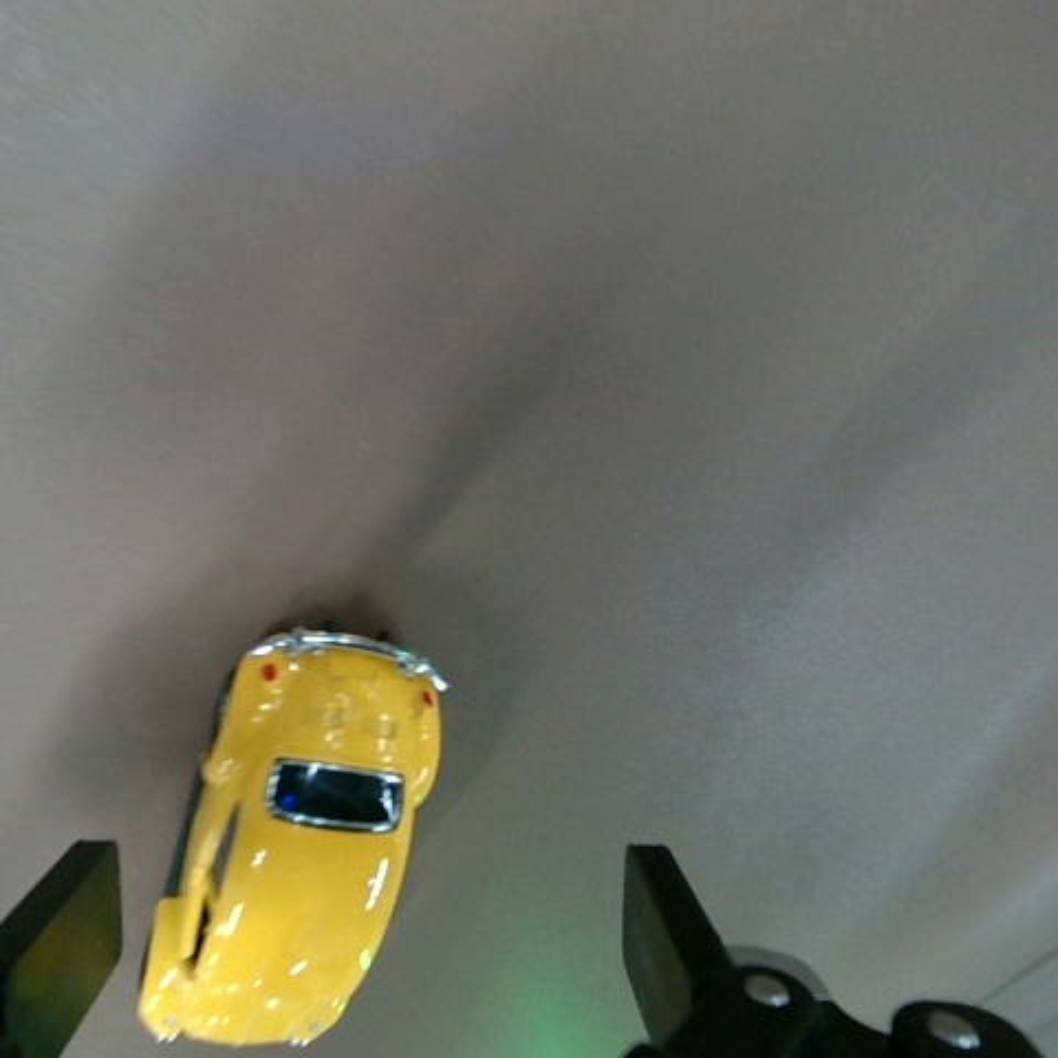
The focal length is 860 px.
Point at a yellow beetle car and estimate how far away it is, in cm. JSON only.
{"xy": [274, 913], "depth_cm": 16.1}
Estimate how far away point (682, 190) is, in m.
0.160
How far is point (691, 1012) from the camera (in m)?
0.106
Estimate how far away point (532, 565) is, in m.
0.186
